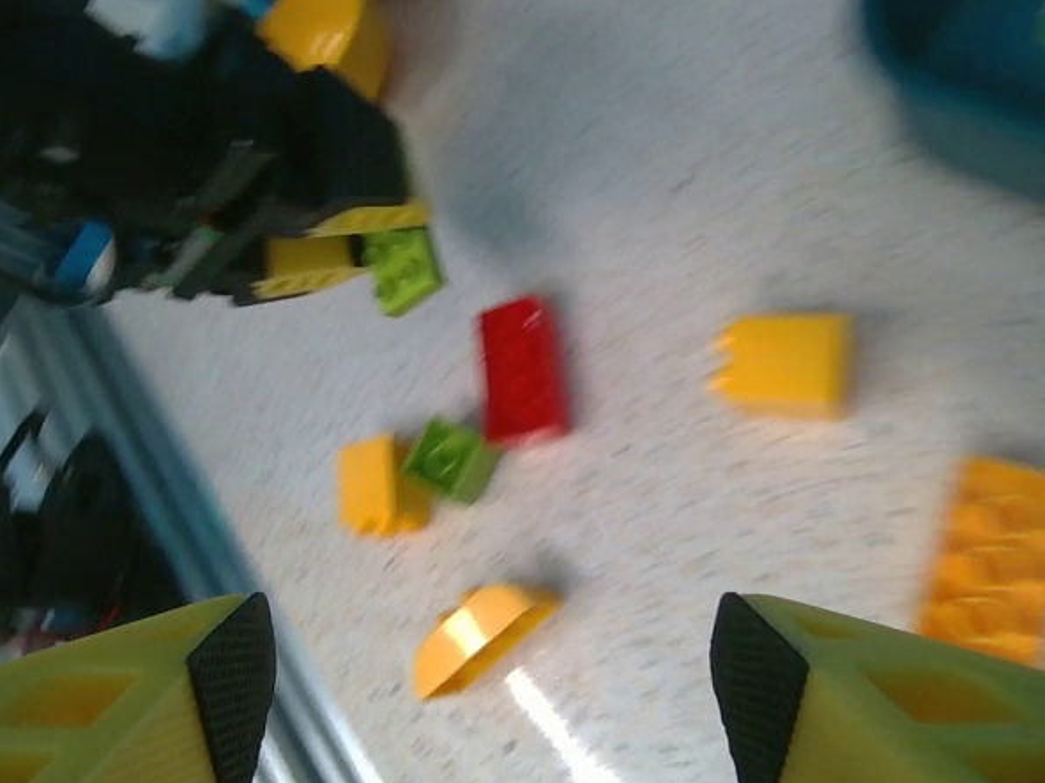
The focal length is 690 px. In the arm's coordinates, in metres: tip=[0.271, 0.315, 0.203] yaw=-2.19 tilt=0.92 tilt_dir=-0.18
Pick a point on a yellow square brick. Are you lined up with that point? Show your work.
Yellow square brick: at (787, 361)
Spot straight below the gripper: (751, 620)
Offset right in the picture ≈ 0.029 m
Offset up in the picture ≈ 0.085 m
Picture right, in the arm's axes = (cos(yaw), sin(yaw)) = (cos(-2.19), sin(-2.19)) = (-0.580, -0.814)
Picture up, in the arm's axes = (-sin(yaw), cos(yaw)) = (0.814, -0.580)
Move = offset right × picture right + offset up × picture up = 0.029 × (-0.580, -0.814) + 0.085 × (0.814, -0.580) = (0.052, -0.073) m
Target = tip + move = (0.271, 0.315) + (0.052, -0.073) = (0.323, 0.242) m
Length of the move = √(0.052² + (-0.073)²) = 0.090 m
Lined up (within 0.02 m)? 0.090 ≥ 0.02, so no
